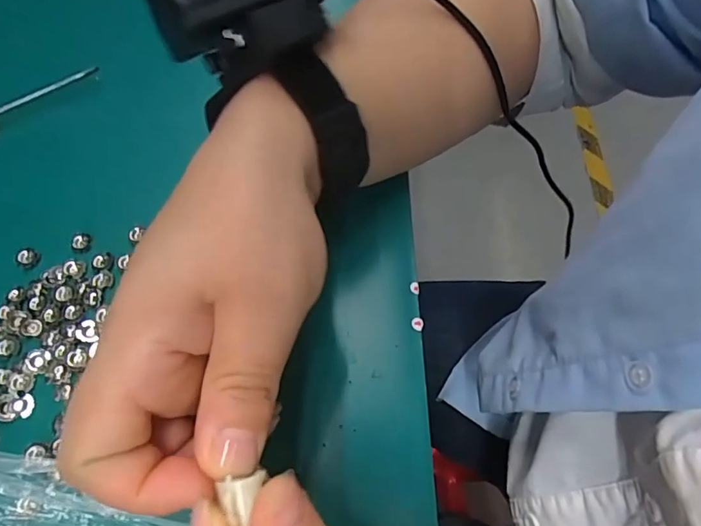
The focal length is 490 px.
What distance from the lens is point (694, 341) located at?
171 mm

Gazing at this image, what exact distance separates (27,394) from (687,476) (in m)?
0.254

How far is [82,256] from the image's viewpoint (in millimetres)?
237

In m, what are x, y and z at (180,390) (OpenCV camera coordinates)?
(-0.050, 0.038, 0.144)

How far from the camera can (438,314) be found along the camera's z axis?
45.8 cm

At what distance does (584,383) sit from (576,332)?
2.4 cm

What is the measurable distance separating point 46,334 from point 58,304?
0.048ft

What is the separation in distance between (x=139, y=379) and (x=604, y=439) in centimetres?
20.8

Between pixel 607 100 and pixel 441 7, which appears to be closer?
pixel 441 7

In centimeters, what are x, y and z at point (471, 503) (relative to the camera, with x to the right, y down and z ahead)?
(16.4, 32.6, 66.7)

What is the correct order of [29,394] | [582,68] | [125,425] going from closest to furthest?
1. [125,425]
2. [29,394]
3. [582,68]

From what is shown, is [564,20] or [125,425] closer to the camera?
[125,425]

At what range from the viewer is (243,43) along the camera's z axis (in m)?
0.167

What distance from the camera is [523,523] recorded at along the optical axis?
26.3 cm

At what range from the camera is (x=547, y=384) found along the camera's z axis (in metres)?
0.244

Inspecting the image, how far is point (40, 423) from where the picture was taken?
7.99 inches

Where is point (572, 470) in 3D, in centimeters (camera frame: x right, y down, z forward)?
(10.8, 10.1, 24.2)

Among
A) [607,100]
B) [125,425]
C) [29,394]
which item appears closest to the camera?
[125,425]

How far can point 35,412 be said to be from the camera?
20.5cm

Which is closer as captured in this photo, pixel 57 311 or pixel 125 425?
pixel 125 425

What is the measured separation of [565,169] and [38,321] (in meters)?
0.357

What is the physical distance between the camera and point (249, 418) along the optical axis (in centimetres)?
14.1

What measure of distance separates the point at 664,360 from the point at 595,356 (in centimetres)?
3.5
